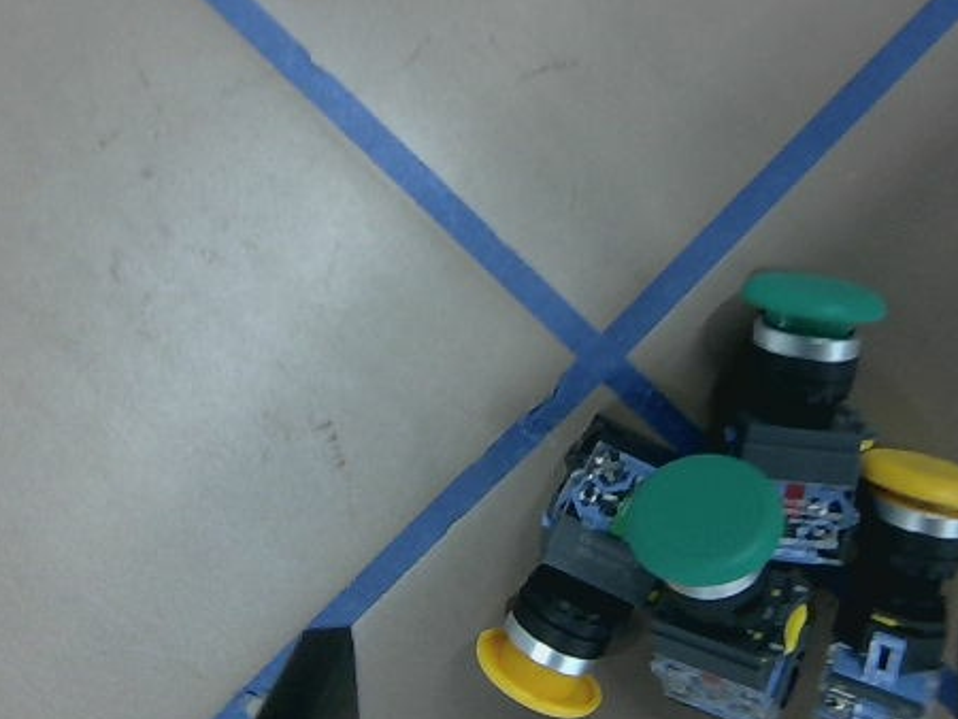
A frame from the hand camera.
Not the length, the width: how wide is the green-capped button at x=801, y=303? I need it in centimeters. Return JSON.
=> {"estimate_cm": 1.6}
Determine the length of the green-capped button at x=801, y=303. I need it in centimeters. Return JSON.
=> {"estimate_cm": 3.7}
